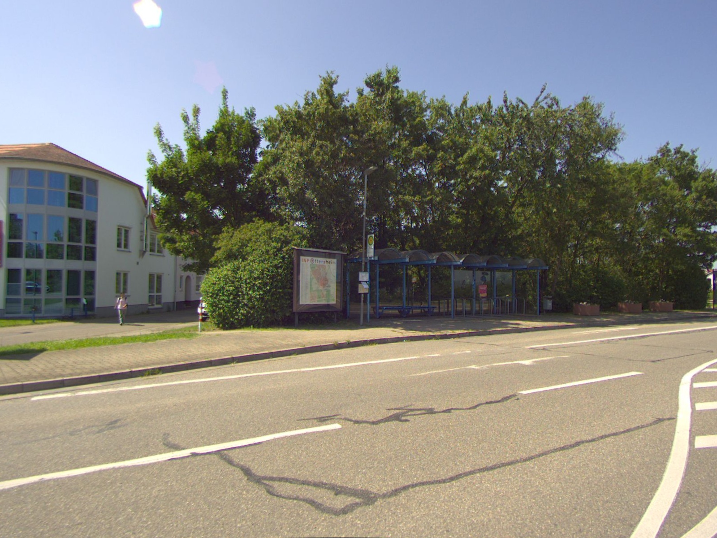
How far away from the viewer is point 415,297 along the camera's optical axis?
21498 mm

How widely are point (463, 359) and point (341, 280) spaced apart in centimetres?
892

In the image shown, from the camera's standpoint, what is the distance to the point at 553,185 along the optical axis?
2110cm

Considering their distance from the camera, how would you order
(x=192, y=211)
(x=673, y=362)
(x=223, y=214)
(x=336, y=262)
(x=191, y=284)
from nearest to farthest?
(x=673, y=362), (x=336, y=262), (x=192, y=211), (x=223, y=214), (x=191, y=284)

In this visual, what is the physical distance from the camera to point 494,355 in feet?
30.4

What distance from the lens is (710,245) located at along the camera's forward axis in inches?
1208

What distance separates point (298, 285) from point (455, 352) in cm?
640

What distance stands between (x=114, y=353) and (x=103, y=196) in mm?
21428

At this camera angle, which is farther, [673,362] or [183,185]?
[183,185]

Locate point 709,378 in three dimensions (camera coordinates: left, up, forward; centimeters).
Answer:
(-530, -160, 688)

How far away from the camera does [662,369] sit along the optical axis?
303 inches

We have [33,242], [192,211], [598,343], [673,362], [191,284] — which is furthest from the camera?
[191,284]

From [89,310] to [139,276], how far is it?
5238mm

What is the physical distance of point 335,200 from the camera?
17.1 metres

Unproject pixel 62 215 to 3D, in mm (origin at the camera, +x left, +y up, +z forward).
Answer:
(16360, 2838, 23745)

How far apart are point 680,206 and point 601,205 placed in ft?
30.3

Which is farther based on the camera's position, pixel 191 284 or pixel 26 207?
pixel 191 284

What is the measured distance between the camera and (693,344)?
36.1 feet

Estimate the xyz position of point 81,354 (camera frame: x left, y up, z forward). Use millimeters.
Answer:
(5280, -1574, 8203)

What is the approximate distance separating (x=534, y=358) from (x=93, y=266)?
25.3 m

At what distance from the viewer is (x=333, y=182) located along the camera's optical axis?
1581 cm

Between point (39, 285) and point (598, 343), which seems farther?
point (39, 285)

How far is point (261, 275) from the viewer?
1415 cm
